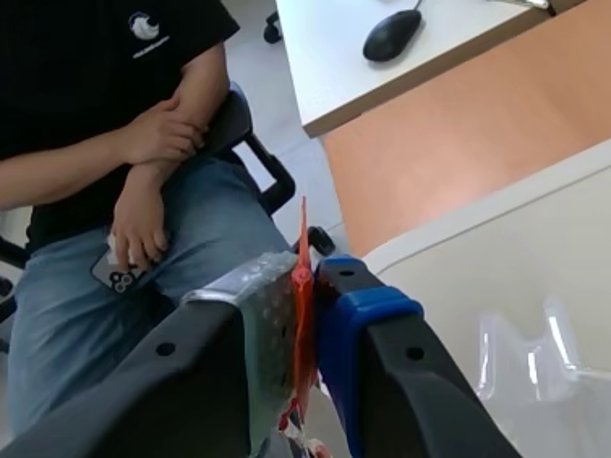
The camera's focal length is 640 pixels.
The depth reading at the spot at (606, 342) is twenty-six centimetres.
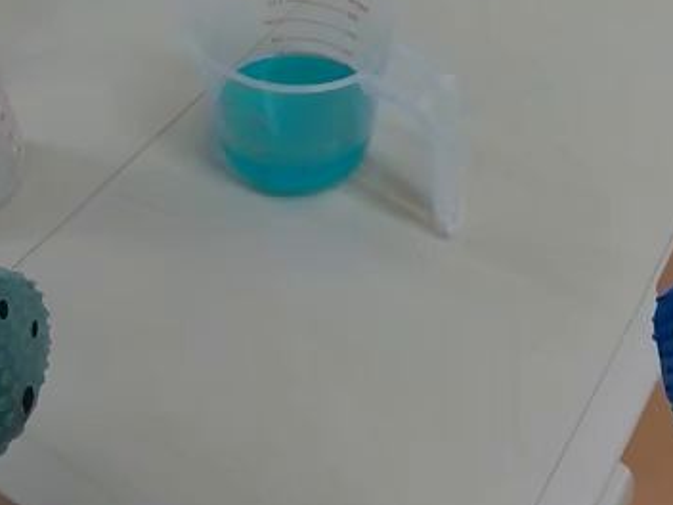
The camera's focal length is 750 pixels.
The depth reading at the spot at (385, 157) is thirty-nine centimetres.
